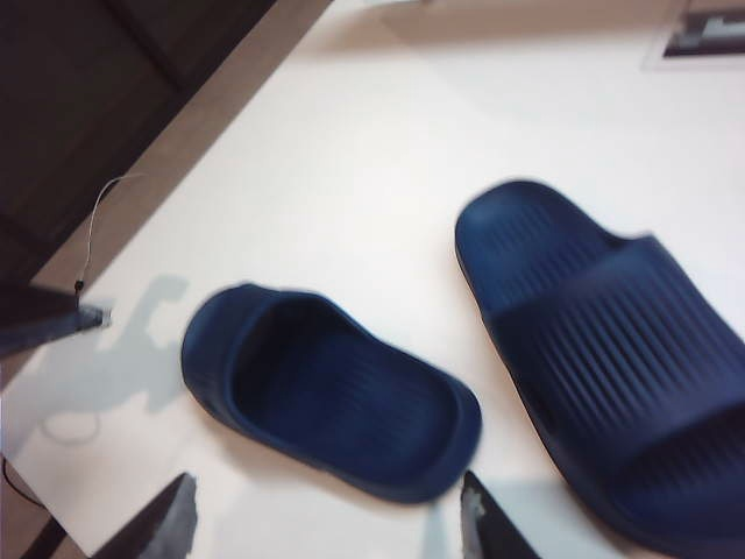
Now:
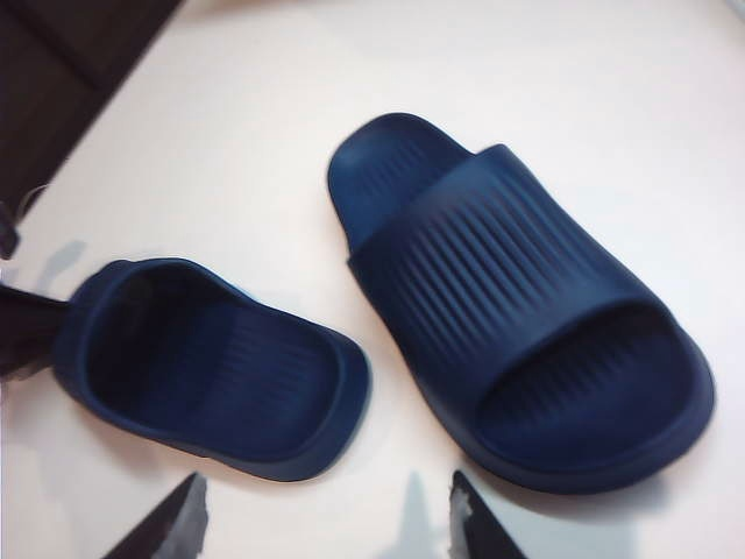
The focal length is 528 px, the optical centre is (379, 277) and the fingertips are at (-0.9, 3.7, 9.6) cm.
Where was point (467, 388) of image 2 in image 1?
[606, 455]
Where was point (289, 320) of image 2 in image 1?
[410, 360]
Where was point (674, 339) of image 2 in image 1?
out of view
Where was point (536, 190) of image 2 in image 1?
[687, 284]
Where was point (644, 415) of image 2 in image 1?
out of view
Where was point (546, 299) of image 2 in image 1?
[694, 386]
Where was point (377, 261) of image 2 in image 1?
[524, 328]
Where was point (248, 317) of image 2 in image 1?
[368, 350]
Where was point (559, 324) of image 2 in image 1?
[705, 410]
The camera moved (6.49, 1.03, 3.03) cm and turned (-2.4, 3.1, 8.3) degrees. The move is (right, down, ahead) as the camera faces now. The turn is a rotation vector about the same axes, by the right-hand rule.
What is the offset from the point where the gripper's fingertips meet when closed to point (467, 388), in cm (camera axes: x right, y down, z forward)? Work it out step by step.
Same point in image 1: (606, 455)
Lens distortion: small
Corrected for the turn = (606, 455) rotated by (2.4, -3.1, -8.3) degrees = (591, 396)
Disparity in x = 591 − 467 = 124 px
Pixels from centre = 591 − 379 = 212 px
Depth = (focal length × move right − pixels from centre × move ahead) / disparity = (528 × 6.49 − 212 × 3.03) / 124 = (3426.72 − 642.36) / 124 = 2784.36 / 124 = 22.5 cm
Right of the camera = (x − centre x) × depth / focal length = (467 − 379) × 22.5 / 528 = 3.8 cm
Down from the camera = (y − centre y) × depth / focal length = (388 − 277) × 22.5 / 528 = 4.7 cm
Offset = (right, down, depth) − fingertips = (3.8, 4.7, 22.5) − (-0.9, 3.7, 9.6) = (4.7, 1.0, 12.9) cm
Between the fingers? no
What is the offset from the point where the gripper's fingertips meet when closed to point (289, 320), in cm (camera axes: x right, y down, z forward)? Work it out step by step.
Same point in image 1: (410, 360)
Lens distortion: small
Corrected for the turn = (410, 360) rotated by (2.4, -3.1, -8.3) degrees = (391, 334)
Disparity in x = 391 − 289 = 102 px
Pixels from centre = 391 − 379 = 12 px
Depth = (focal length × move right − pixels from centre × move ahead) / disparity = (528 × 6.49 − 12 × 3.03) / 102 = (3426.72 − 36.36) / 102 = 3390.36 / 102 = 33.2 cm
Right of the camera = (x − centre x) × depth / focal length = (289 − 379) × 33.2 / 528 = -5.7 cm
Down from the camera = (y − centre y) × depth / focal length = (320 − 277) × 33.2 / 528 = 2.7 cm
Offset = (right, down, depth) − fingertips = (-5.7, 2.7, 33.2) − (-0.9, 3.7, 9.6) = (-4.8, -1.0, 23.6) cm
Between the fingers? no
